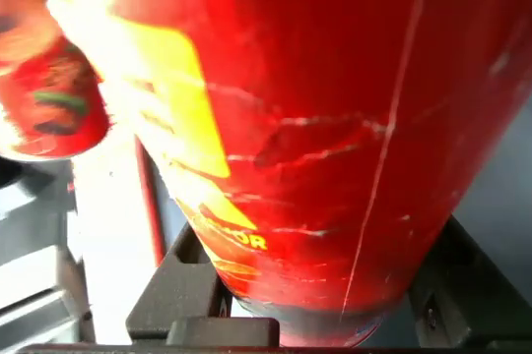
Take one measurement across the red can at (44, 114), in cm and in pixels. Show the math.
Physical size: about 5.8 cm
Endpoints: (17, 66), (68, 157)
Size in the image = sqrt((68 - 17)^2 + (157 - 66)^2) = 104 px
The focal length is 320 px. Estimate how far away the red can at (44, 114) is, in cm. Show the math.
Distance from the camera = focal length * physical size / size in the image = 320 * 5.8 / 104 = 17.8 cm
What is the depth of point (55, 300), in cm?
30.9
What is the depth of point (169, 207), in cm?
24.3
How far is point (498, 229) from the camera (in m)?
0.21
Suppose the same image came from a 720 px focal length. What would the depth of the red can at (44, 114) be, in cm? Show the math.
Distance from the camera = focal length * physical size / size in the image = 720 * 5.8 / 104 = 40.2 cm
